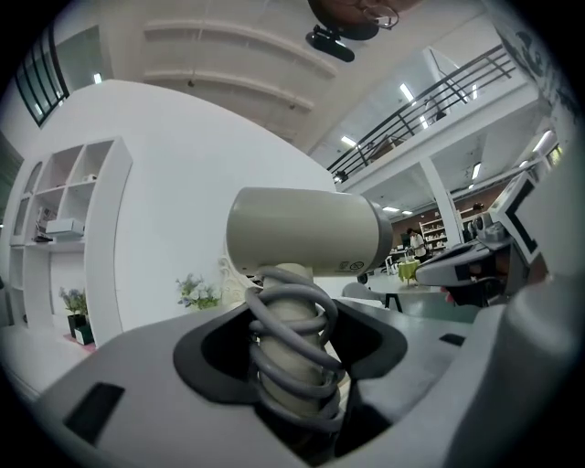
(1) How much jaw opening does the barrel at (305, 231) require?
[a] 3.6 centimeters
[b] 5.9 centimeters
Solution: [b]
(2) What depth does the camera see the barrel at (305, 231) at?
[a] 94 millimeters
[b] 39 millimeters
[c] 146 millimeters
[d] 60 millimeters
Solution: [a]
